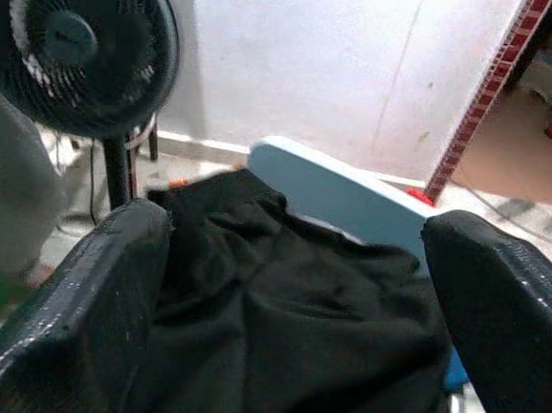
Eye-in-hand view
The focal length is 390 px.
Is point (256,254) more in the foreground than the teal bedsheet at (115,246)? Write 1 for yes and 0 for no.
I don't see the teal bedsheet anywhere in the frame.
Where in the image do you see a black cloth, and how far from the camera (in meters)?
(298,317), 0.28 meters
